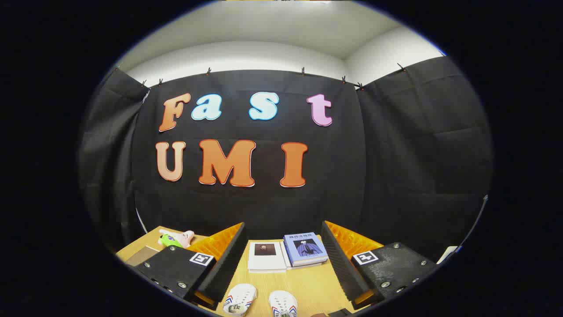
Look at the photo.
[request] What's the distance between the small soft toy @ (176, 238) and the white book @ (265, 256)? Round it.
[reply] Around 45 centimeters
[request] I want to know how far the surface at (370, 143) is from the camera. Round it.
[reply] Around 101 centimeters
[request] Distance, the blue book @ (305, 248) to the surface at (304, 99)? Round it.
[reply] Around 106 centimeters
[request] Check whether the distance from the camera to the blue book @ (305, 248) is below 20 centimeters. True or false?
[reply] False
[request] I'd like to know the distance between the surface at (246, 193) and the surface at (366, 154). Round it.
[reply] Around 95 centimeters
[request] Is the camera closer to the surface at (236, 192) than to the white book @ (265, 256)? True or false?
[reply] False
[request] Between the small soft toy @ (176, 238) and the surface at (246, 193), which is nearer the lens?
[reply] The small soft toy @ (176, 238)
